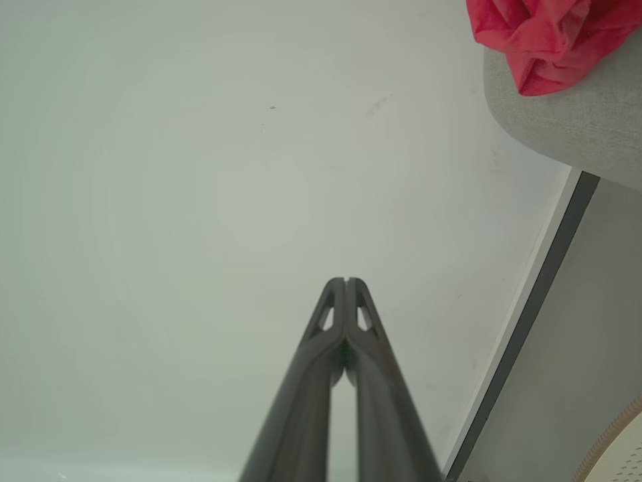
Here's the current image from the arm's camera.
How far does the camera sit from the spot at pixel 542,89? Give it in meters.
0.233
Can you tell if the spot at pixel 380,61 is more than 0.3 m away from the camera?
Yes.
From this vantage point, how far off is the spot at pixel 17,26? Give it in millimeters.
511
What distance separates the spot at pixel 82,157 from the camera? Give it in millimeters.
587
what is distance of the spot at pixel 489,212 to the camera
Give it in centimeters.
58.7
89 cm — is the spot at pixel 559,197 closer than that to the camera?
Yes.
